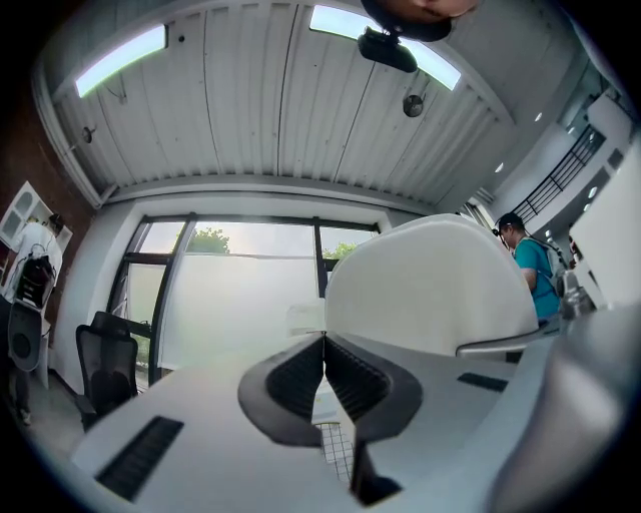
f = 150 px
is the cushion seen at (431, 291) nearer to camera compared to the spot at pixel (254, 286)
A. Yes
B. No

A

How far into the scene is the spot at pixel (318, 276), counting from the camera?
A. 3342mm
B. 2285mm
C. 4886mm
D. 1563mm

D

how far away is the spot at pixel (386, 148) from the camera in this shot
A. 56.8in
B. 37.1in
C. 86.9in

A

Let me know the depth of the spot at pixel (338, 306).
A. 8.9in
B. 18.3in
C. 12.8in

A

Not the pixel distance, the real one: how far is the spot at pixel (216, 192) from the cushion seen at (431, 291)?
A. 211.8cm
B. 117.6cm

A

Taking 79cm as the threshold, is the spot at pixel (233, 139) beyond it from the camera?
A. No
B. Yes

B

